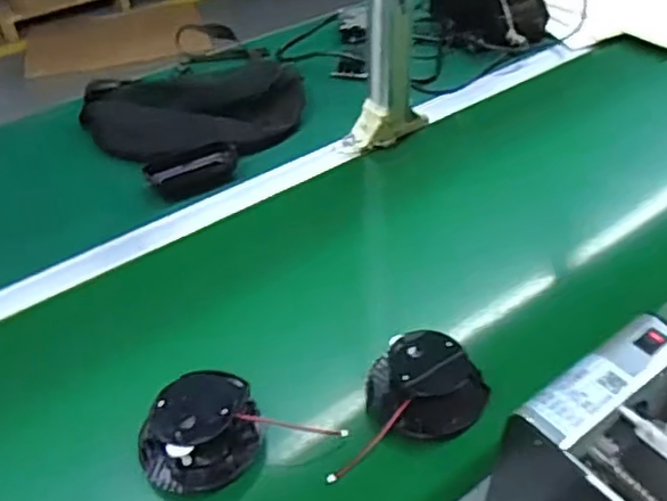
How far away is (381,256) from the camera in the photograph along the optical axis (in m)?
0.962

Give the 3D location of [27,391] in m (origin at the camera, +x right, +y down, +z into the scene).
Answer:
(-0.350, 0.161, 0.768)

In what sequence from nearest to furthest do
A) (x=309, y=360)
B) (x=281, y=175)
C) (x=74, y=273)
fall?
(x=74, y=273)
(x=281, y=175)
(x=309, y=360)

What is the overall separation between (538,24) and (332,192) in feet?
1.357

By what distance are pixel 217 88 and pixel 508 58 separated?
1.410 ft

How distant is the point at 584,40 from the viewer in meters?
1.027

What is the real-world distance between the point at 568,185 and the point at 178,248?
22.58 inches

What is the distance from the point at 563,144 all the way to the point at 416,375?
0.606m

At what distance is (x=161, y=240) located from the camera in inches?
28.70

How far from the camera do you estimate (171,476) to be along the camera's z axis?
0.511 m

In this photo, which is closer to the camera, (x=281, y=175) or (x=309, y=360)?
(x=281, y=175)

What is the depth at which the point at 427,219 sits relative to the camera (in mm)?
980

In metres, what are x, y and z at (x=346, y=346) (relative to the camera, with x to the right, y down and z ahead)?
(0.019, 0.138, 0.963)

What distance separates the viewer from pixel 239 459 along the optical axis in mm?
508

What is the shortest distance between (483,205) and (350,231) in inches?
8.35

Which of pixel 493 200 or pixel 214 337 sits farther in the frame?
pixel 493 200

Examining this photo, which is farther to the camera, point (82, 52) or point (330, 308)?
point (82, 52)

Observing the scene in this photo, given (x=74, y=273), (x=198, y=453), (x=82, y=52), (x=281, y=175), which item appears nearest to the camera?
(x=198, y=453)

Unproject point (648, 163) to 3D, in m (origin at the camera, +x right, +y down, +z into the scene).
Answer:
(0.445, -0.123, 0.950)

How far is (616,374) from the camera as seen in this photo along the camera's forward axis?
0.390 m

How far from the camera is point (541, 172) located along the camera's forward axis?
100.8 cm

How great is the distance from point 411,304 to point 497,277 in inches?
5.56

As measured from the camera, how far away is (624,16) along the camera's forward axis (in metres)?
1.074
